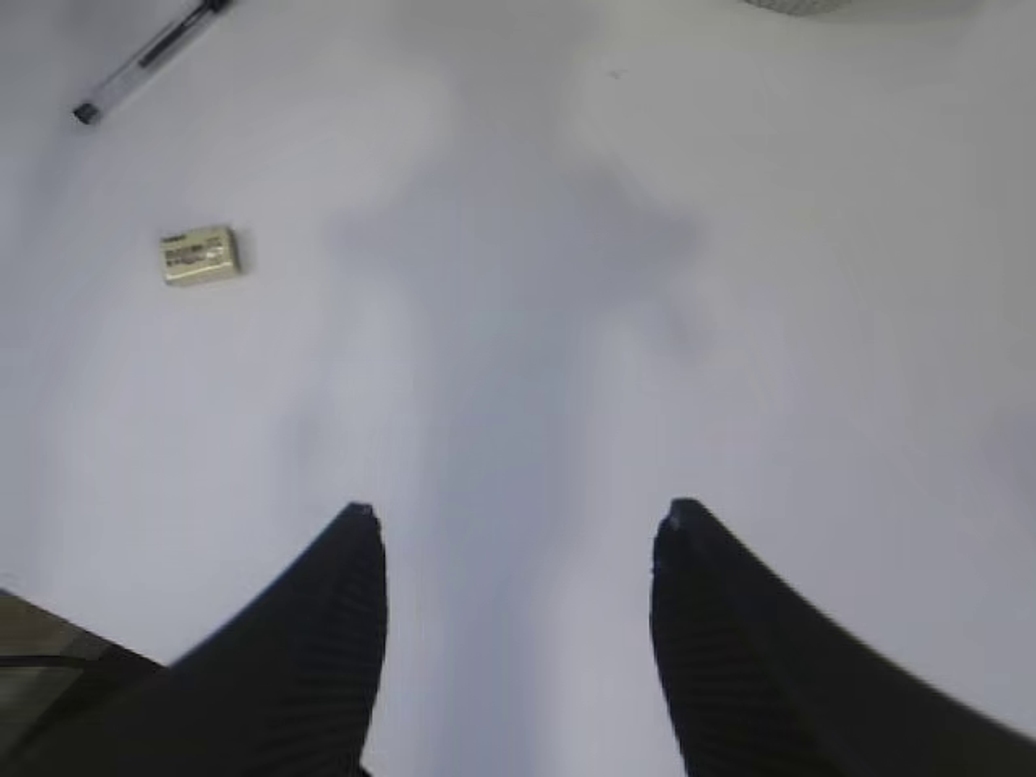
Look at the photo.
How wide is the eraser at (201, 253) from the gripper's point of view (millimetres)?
35

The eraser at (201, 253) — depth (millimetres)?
369

